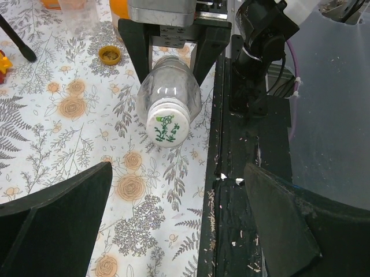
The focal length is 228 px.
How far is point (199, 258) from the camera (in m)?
0.31
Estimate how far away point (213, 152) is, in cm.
37.4
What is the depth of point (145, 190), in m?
0.33
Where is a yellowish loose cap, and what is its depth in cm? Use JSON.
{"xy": [110, 55], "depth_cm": 43.3}
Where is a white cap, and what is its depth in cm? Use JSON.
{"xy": [166, 128], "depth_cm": 15.3}
